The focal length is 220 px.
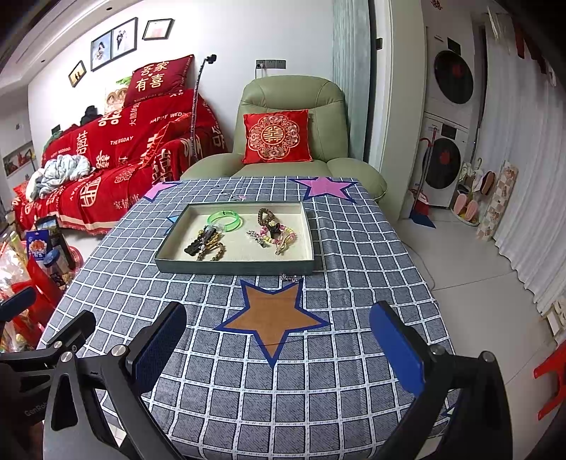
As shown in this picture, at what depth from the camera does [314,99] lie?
1.242 meters

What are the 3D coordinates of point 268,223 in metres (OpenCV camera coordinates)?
(-0.019, -0.041, 0.485)

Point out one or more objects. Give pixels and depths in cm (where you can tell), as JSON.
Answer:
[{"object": "grey-green tray", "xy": [166, 244], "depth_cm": 40.8}, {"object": "brown star", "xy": [272, 318], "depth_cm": 30.7}, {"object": "dark clip", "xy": [273, 229], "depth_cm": 45.6}, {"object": "tan bead bracelet", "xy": [207, 244]}, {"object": "green bangle", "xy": [225, 220]}]

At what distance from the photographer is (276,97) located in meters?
1.254

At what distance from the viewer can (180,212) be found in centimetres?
55.8

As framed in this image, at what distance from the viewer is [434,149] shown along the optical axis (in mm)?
1339

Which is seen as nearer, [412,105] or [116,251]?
[116,251]

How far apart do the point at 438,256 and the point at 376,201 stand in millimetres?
853

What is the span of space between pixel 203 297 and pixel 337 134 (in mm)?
1342

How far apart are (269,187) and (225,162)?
571 mm

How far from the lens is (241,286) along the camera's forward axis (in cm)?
35.5

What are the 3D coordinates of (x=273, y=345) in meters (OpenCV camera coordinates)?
(-0.005, 0.141, 0.272)

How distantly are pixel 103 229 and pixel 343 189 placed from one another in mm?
1658

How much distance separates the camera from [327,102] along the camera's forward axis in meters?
1.248

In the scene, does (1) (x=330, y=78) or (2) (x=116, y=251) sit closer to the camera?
(2) (x=116, y=251)

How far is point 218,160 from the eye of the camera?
109.9 cm

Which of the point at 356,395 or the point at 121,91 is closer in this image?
the point at 356,395

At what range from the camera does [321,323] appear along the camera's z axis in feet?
0.976
